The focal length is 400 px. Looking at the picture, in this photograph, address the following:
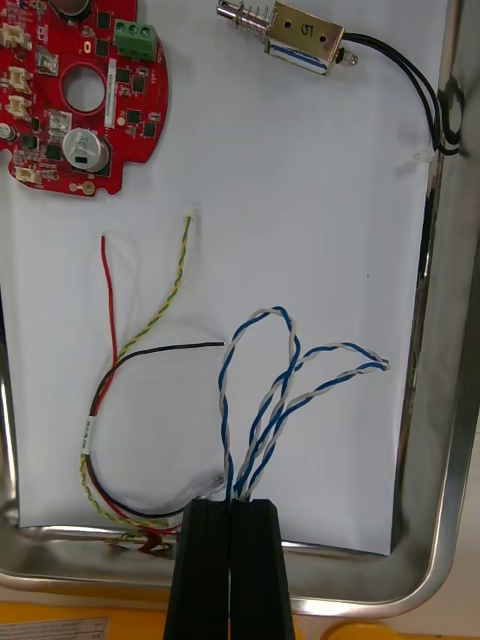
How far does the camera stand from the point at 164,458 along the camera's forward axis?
0.717 feet

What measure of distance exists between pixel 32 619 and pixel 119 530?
0.284 feet

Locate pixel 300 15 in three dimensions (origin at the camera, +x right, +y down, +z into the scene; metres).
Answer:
(0.027, -0.120, 0.154)

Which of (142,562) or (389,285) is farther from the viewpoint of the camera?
(142,562)

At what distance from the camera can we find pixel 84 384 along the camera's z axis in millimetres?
212

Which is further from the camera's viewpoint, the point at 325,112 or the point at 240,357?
the point at 240,357

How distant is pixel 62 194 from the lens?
0.625 ft

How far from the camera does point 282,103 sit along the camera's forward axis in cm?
17.5

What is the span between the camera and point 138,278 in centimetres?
19.7

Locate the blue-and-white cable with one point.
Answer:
[271, 400]

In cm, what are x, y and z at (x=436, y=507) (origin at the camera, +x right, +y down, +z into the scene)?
(9.6, 8.8, 18.3)

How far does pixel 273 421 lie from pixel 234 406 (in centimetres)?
2.2

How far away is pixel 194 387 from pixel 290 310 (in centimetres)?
6.4

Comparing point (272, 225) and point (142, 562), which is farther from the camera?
point (142, 562)

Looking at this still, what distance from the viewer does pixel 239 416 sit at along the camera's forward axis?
0.210m

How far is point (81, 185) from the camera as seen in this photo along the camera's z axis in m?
0.183

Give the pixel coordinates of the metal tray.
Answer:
(455,330)

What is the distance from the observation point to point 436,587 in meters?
0.191

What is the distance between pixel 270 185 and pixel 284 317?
2.48 inches
